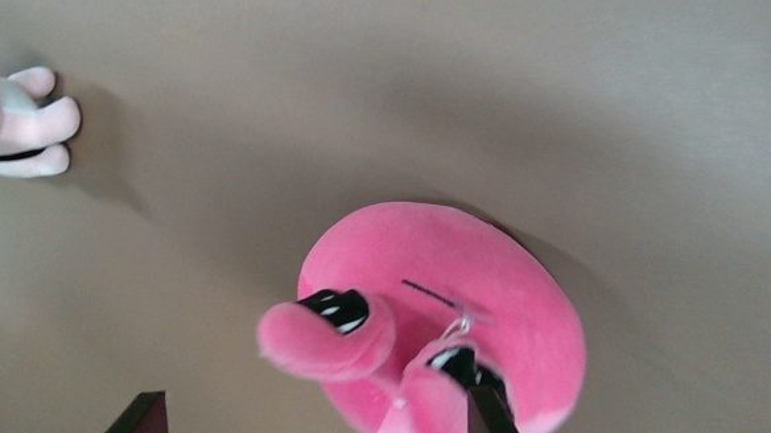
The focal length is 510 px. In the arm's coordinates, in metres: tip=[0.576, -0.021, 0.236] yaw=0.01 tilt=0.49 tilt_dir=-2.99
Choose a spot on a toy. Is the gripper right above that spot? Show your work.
Toy: at (423, 305)
Going straight down, the gripper lands at: (424, 297)
Gap right in the picture ≈ 0.000 m
Gap up in the picture ≈ -0.003 m
Picture right, in the arm's axes = (cos(yaw), sin(yaw)) = (cos(0.01), sin(0.01)) = (1.000, 0.010)
Picture up, in the arm's axes = (-sin(yaw), cos(yaw)) = (-0.010, 1.000)
Move = gap right × picture right + gap up × picture up = 0.000 × (1.000, 0.010) + (-0.003) × (-0.010, 1.000) = (0.000, -0.003) m
New position = tip + move = (0.576, -0.021) + (0.000, -0.003) = (0.576, -0.024) m
Distance to move = √(0.000² + (-0.003)²) = 0.003 m
Lined up (within 0.02 m)? 0.003 < 0.02, so yes
